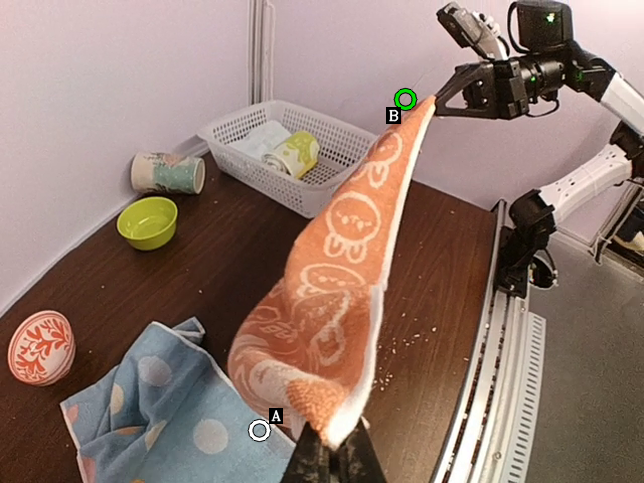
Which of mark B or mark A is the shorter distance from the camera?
mark A
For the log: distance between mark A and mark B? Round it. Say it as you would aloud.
seventy-four centimetres
